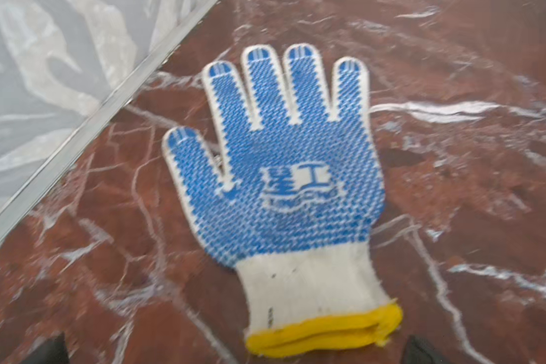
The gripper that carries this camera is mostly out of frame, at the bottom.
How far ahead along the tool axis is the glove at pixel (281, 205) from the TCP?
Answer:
About 10.8 centimetres.
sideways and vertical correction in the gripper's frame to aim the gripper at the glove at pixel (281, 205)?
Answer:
3.0 centimetres to the right, 2.2 centimetres down.
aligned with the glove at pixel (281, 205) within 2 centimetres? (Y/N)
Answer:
N.
